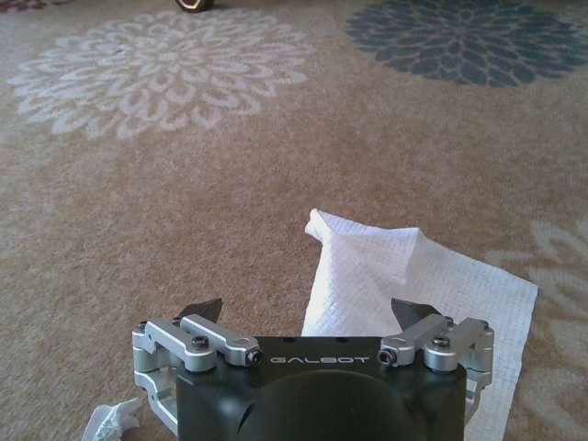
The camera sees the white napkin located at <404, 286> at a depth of 26.0 cm.
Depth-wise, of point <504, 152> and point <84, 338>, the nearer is point <84, 338>.
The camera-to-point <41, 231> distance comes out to 31.7 cm.
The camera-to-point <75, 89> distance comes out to 48.4 cm.
